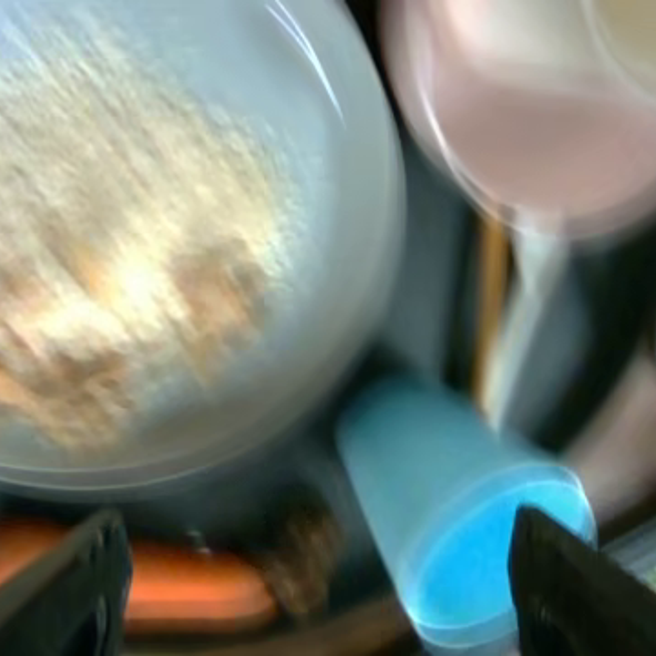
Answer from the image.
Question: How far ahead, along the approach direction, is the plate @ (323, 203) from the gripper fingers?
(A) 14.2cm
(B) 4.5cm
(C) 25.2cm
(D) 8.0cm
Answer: (A)

